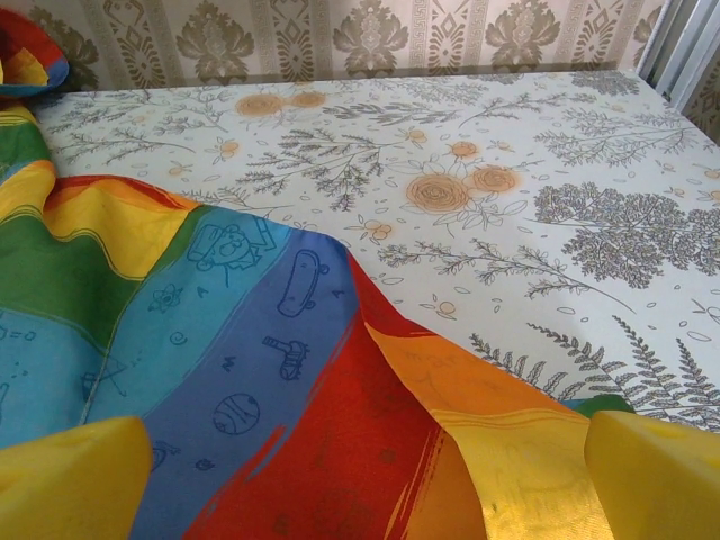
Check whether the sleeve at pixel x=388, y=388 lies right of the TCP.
Yes.
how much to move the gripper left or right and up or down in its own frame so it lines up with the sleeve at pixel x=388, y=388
Right: 0.4 inches / down: 2.1 inches.
